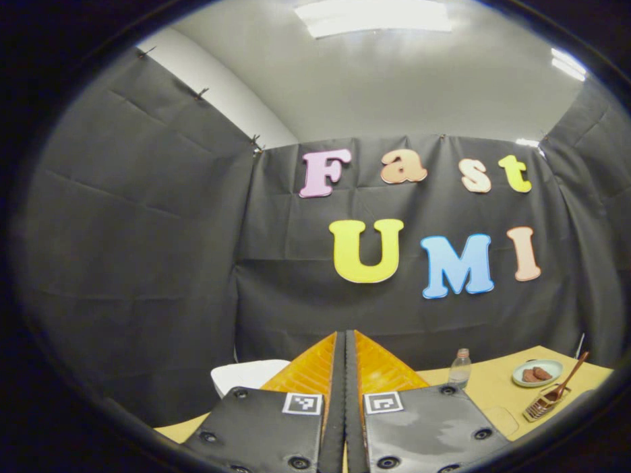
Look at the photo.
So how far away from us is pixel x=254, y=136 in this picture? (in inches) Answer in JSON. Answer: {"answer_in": 57.9}
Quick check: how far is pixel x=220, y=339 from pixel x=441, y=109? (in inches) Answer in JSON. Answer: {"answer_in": 132.5}
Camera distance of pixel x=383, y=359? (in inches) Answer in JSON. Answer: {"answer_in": 3.8}
